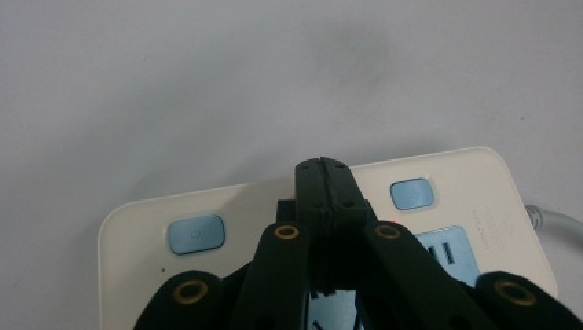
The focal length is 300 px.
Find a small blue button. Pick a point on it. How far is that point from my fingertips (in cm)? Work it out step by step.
Where the fingertips would meet: at (318, 182), depth ≈ 11.2 cm
Small blue button: at (197, 233), depth ≈ 10.2 cm
Ahead = object depth - fingertip depth = 10.2 - 11.2 = -1.0 cm
Right of the fingertips ≈ -4.2 cm
Down from the fingertips ≈ 1.7 cm
Straight-line distance = √(ahead² + right² + down²) = √((-1.0)² + (-4.2)² + 1.7²) = 4.6 cm
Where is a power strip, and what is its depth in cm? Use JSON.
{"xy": [446, 193], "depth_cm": 12.1}
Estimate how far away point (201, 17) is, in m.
0.165
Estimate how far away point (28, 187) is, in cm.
12.5
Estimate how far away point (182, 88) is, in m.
0.150
